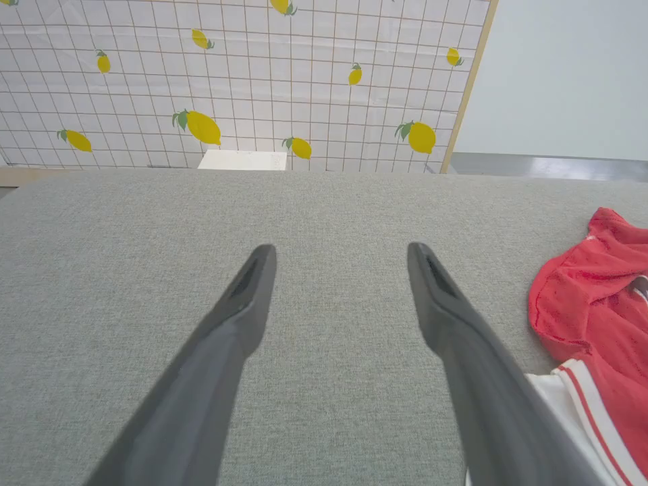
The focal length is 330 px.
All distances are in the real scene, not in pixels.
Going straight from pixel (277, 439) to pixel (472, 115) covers 114 centimeters.
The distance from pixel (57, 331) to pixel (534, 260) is 39 centimeters.
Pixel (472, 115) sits 105 centimeters from the camera.
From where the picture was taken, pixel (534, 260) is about 30 centimeters away.
